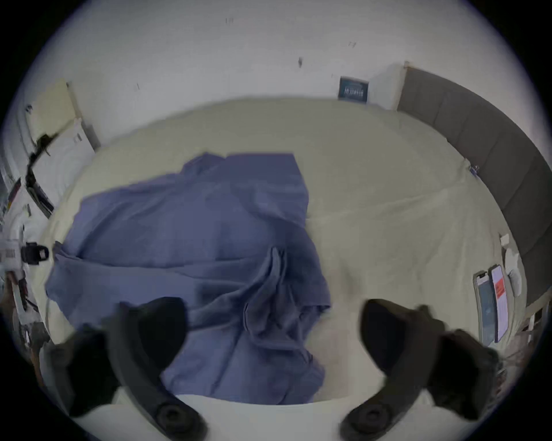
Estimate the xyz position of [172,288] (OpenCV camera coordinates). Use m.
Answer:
(-0.133, 0.087, 0.173)

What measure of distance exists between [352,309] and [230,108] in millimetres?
598

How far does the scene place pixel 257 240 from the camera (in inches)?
8.11

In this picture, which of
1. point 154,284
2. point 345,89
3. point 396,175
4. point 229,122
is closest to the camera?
point 154,284

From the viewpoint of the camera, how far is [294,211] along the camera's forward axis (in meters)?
0.228

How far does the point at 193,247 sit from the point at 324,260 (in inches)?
6.66

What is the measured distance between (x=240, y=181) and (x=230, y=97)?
24.10 inches

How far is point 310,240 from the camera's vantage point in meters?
0.180

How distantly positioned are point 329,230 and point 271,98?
0.592 m

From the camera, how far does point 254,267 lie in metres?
0.186

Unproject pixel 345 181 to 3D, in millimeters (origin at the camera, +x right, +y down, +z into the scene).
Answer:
(102, -59, 222)

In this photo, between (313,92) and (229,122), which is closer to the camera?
(229,122)

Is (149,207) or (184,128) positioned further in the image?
(184,128)

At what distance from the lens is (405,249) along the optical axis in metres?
0.159

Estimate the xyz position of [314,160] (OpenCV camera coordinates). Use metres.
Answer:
(0.062, -0.098, 0.251)

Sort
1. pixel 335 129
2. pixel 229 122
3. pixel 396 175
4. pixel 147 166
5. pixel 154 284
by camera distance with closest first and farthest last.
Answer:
pixel 154 284
pixel 396 175
pixel 147 166
pixel 335 129
pixel 229 122

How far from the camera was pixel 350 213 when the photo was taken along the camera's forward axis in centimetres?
19.1

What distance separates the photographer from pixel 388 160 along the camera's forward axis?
0.844 feet

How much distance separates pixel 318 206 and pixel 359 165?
4.90 inches

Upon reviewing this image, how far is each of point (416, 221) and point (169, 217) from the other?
1.259ft

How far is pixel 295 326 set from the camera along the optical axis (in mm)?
140

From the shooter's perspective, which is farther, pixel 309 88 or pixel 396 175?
pixel 309 88

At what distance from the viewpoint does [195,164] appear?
0.291 metres
